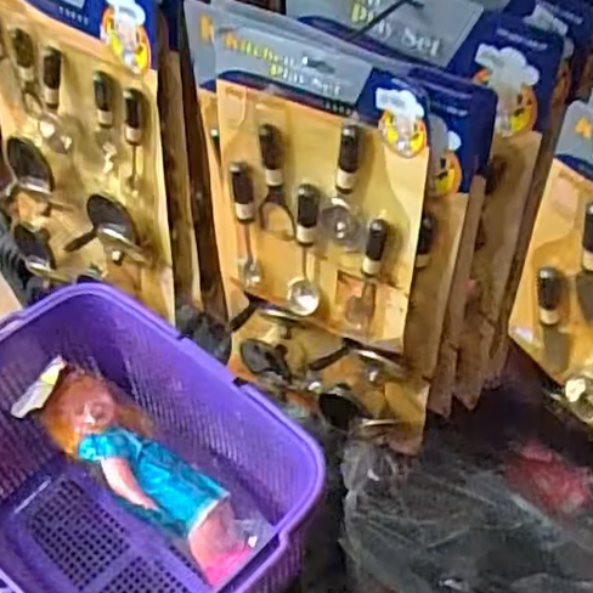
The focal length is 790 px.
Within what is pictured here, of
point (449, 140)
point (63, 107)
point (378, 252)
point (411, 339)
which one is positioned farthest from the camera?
point (63, 107)

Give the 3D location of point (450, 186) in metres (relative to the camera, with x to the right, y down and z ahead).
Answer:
(0.127, -0.087, 0.670)

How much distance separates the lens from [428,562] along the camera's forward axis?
1073mm

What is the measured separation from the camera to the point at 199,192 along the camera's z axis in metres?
0.980

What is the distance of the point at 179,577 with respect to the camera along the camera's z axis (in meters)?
0.891

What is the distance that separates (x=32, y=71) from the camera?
95.8 cm

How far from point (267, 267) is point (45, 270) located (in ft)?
1.356

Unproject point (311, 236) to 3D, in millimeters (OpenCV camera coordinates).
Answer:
(15, -53, 771)

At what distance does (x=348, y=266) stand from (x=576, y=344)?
0.726 feet

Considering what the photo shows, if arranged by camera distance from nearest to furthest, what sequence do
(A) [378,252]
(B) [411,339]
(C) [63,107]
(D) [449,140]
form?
(D) [449,140] → (A) [378,252] → (B) [411,339] → (C) [63,107]

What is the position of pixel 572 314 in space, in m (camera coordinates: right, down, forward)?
(0.230, 0.017, 0.656)

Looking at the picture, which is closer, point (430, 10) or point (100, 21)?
point (430, 10)

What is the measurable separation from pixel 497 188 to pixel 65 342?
0.499 meters

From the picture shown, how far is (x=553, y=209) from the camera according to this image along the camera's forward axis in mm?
621

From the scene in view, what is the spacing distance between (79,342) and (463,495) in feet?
1.747

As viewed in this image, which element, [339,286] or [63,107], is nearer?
[339,286]

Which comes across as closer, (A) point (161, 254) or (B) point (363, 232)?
(B) point (363, 232)

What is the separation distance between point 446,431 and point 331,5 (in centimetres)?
66.6

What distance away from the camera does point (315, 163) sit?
0.726 metres

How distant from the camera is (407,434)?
93.0 cm

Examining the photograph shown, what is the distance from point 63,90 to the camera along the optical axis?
3.026ft

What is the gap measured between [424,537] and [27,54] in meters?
0.784

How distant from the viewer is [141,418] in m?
0.954
